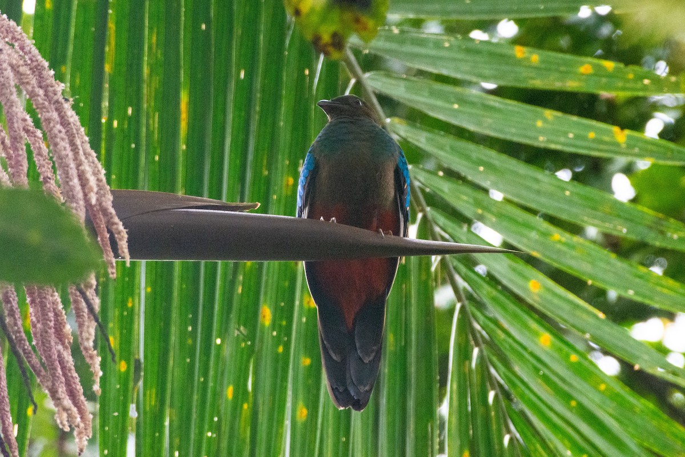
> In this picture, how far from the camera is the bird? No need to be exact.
114 centimeters.
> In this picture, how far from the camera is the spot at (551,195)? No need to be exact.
104 centimeters.
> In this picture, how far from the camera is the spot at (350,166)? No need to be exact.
116 centimeters.
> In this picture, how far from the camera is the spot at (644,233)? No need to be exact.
103 centimeters.
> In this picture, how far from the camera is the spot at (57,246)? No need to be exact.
48 centimeters.
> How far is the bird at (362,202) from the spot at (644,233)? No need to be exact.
29 centimeters.
